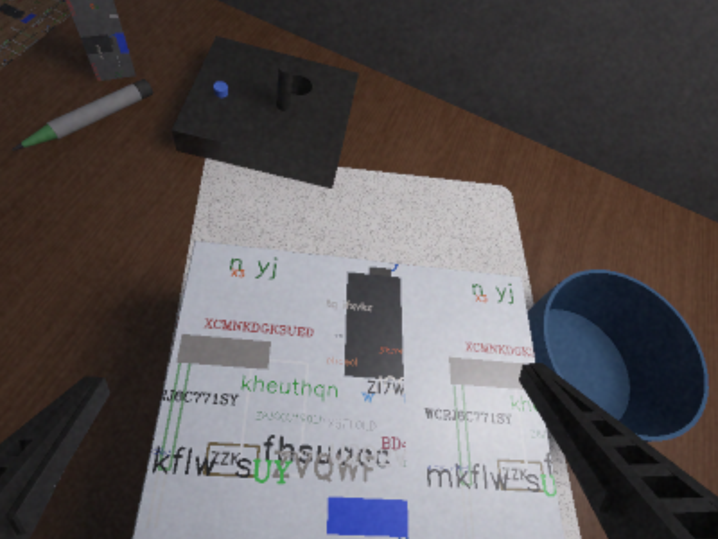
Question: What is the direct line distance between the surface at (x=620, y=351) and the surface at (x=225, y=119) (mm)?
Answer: roughly 428 mm

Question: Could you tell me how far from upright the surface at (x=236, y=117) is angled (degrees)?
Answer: roughly 90°

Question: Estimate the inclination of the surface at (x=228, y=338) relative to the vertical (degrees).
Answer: roughly 90°

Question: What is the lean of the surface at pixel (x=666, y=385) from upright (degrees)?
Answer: roughly 7°

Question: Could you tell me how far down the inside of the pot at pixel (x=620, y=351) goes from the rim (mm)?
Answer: roughly 64 mm

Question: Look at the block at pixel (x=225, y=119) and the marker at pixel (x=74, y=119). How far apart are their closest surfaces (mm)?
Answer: roughly 44 mm

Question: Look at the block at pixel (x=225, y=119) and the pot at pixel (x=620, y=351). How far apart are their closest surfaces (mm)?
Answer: roughly 212 mm

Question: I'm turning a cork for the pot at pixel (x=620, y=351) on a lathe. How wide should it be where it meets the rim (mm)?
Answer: roughly 126 mm

